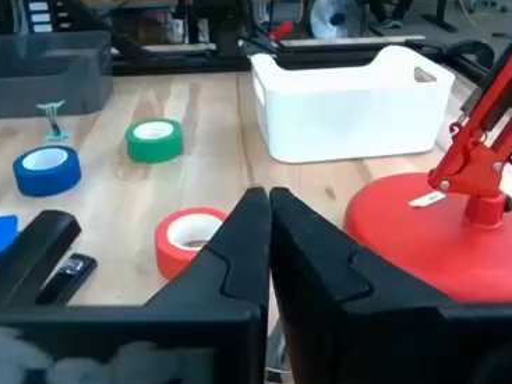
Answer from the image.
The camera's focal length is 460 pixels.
Q: Hey, is the hand aimed at the white bin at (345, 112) to within about 5 cm?
A: no
Q: the depth at the white bin in centimetres? Just the number.
A: 44.6
Q: Along the tool's pointing axis, how far past the tip is the red tape roll in centimetres? Just the number.
A: 20.9
Q: left or right to line up w/ the red tape roll?
A: left
